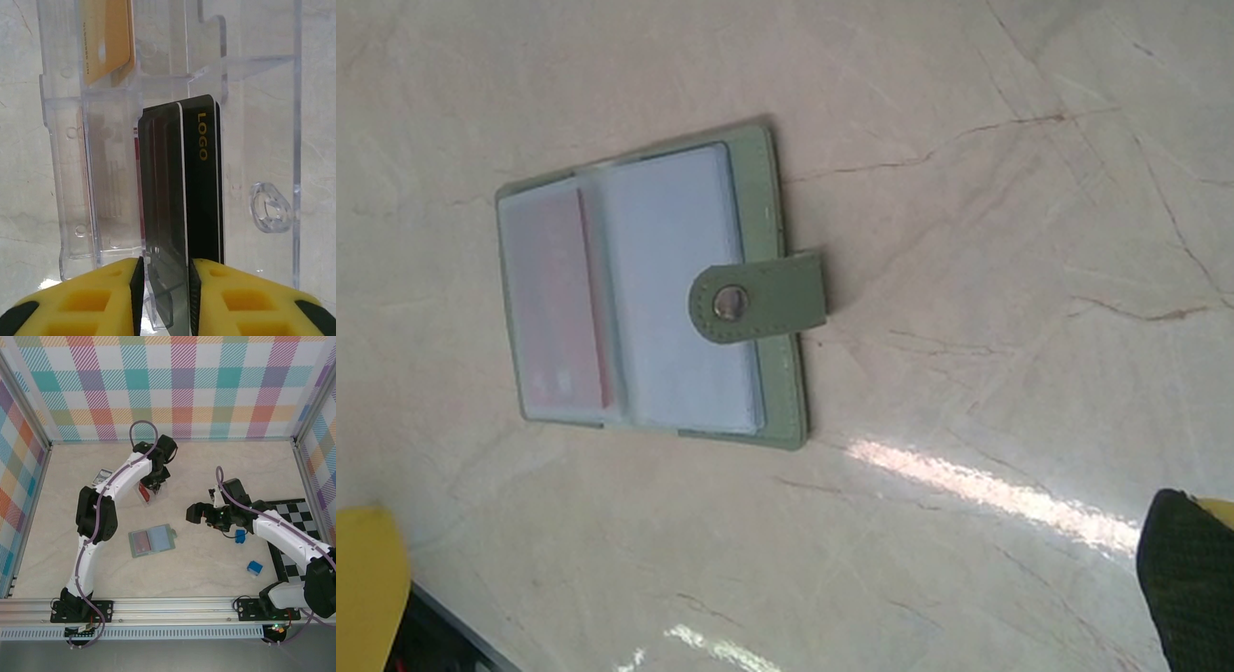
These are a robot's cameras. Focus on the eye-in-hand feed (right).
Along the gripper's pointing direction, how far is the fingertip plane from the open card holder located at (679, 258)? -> 0.167 m from the fingertips.
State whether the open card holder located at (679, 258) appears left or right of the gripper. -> Easy: left.
